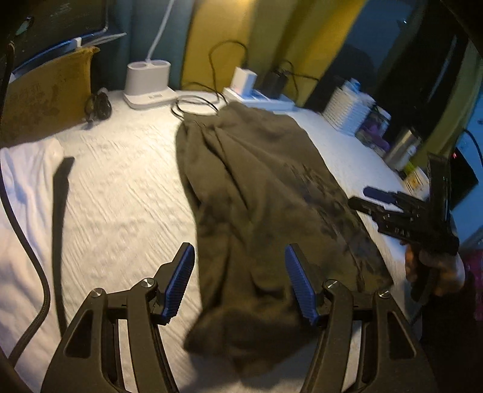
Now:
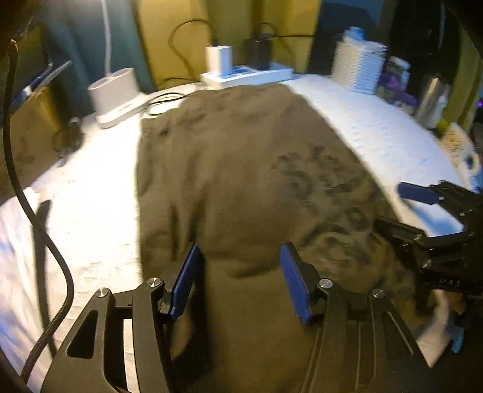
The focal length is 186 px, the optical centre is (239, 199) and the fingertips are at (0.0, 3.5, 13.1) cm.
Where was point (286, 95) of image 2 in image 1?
[294, 127]
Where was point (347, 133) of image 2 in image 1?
[330, 164]
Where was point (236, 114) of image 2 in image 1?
[260, 130]
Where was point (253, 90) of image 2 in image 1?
[272, 114]
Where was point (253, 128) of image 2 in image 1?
[270, 145]
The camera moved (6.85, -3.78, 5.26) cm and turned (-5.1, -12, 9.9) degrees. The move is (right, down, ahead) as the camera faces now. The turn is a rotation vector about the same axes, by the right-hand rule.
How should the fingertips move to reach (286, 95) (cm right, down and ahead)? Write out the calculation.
In image 1: (294, 127)
Lens distortion: large, but it has little effect on this depth
Without the rotation = (294, 127) rotated by (5.1, 12, -9.9) degrees = (326, 87)
Disparity in x = 326 - 286 = 40 px
Pixels from centre = 326 - 239 = 87 px
Depth = (focal length × move right - pixels from centre × move ahead) / disparity = (186 × 6.85 - 87 × 5.26) / 40 = (1274.1 - 457.62) / 40 = 816.48 / 40 = 20.4 cm
Right of the camera ≈ 5.9 cm
Down from the camera ≈ -13.3 cm
From the fingertips = (right, down, depth) - fingertips = (5.9, -13.3, 20.4) - (0.0, 3.5, 13.1) = (5.9, -16.8, 7.3) cm
Between the fingers? no
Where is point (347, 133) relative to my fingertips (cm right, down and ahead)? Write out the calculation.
In image 1: (330, 164)
Lens distortion: too large to triangulate
Depth ≈ 22.5 cm
Right of the camera ≈ 15.8 cm
Down from the camera ≈ -9.6 cm
From the fingertips = (right, down, depth) - fingertips = (15.8, -9.6, 22.5) - (0.0, 3.5, 13.1) = (15.8, -13.1, 9.4) cm
Between the fingers? no
